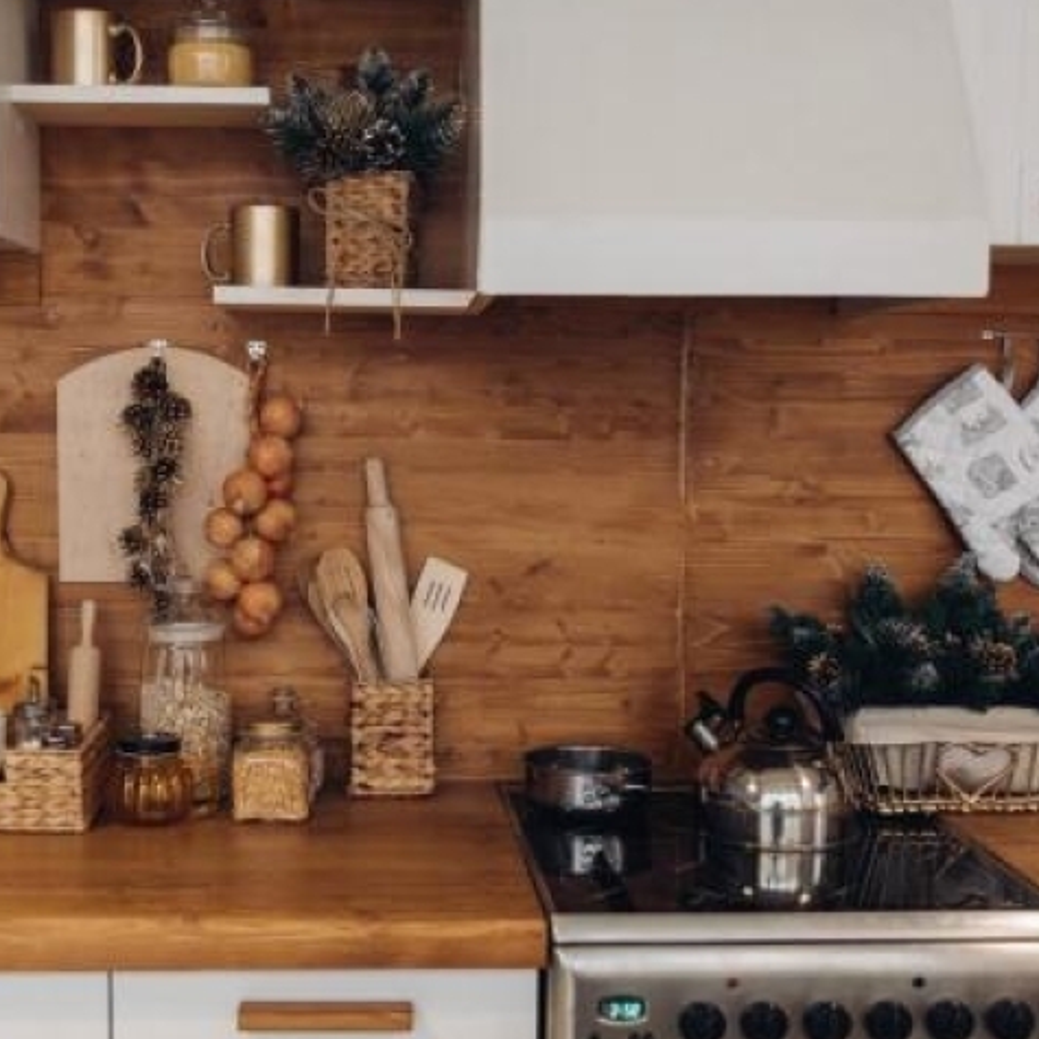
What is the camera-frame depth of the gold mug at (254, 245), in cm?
237.1
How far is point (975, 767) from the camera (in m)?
2.400
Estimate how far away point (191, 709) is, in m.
2.451
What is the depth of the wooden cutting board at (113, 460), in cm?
255.5
